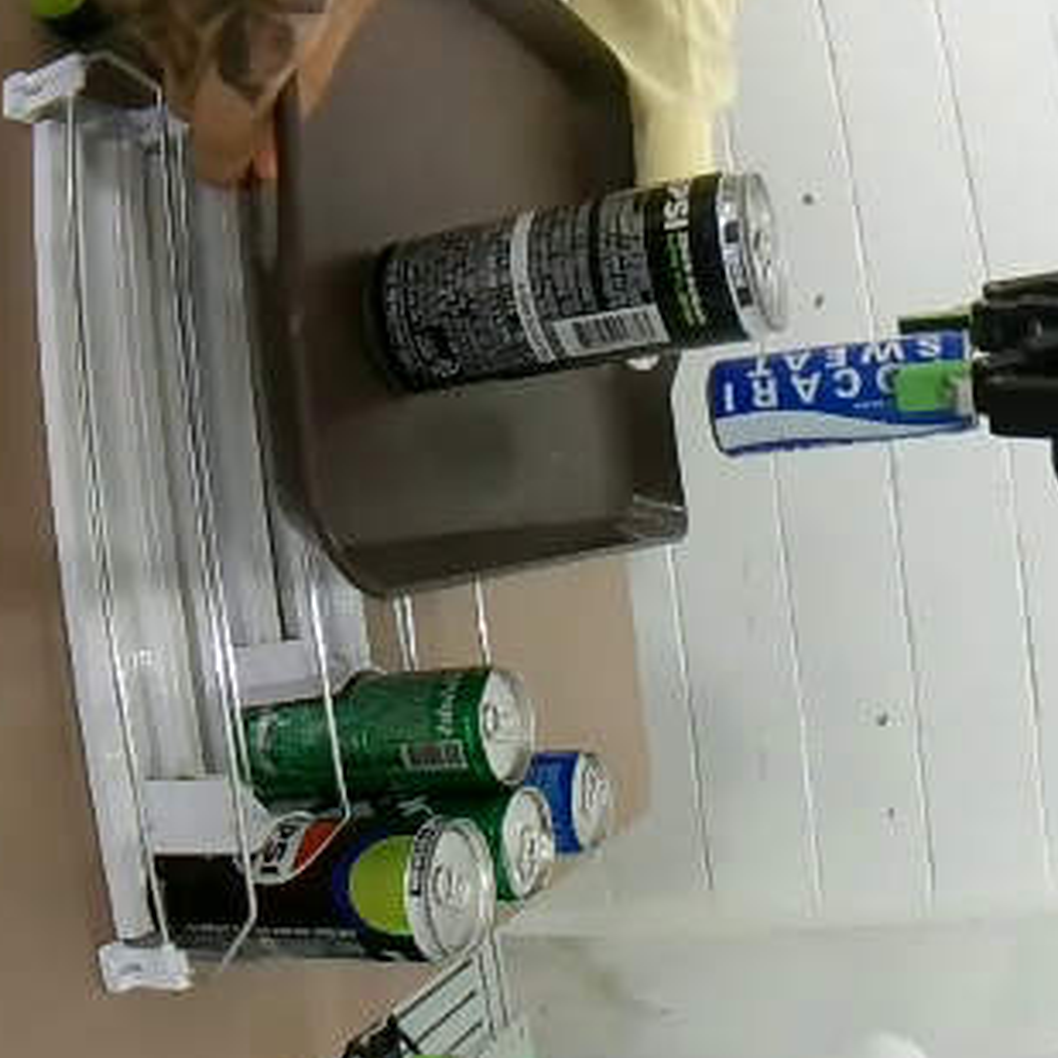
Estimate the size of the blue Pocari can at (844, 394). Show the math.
Actual size ≈ 12.9 cm
Opposite edges: (709, 411), (968, 379)
Size in pixels = √((968 - 709)² + (411 - 379)²) = 261 px
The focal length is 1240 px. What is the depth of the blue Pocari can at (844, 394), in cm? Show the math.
Depth = focal length · actual size / size in pixels = 1240 · 12.9 / 261 = 61.3 cm
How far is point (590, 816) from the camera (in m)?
0.594
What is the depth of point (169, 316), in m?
0.515
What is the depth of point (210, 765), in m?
0.527
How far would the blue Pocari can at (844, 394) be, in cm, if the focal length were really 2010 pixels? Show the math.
Depth = focal length · actual size / size in pixels = 2010 · 12.9 / 261 = 99.3 cm
